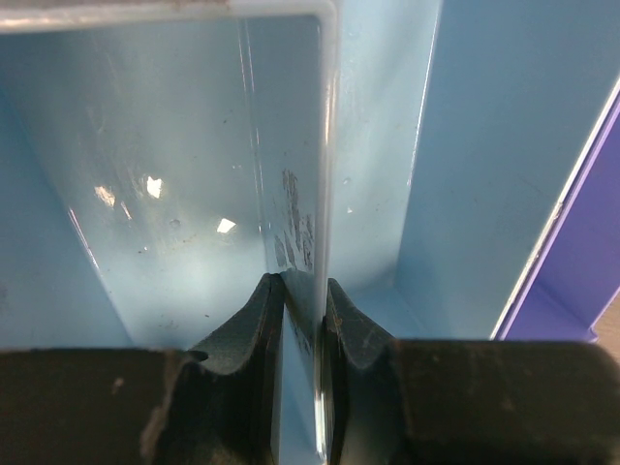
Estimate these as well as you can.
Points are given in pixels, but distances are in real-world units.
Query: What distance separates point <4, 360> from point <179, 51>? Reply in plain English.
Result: Estimated: 10.1 centimeters.
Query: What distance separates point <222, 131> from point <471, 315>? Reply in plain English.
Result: Estimated: 12.5 centimeters.
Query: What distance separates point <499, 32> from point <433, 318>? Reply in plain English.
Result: Estimated: 12.4 centimeters.
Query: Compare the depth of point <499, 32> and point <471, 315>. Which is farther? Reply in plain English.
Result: Point <471, 315> sits farther back.
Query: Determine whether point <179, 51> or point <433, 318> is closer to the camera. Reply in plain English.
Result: Looks like point <179, 51>.
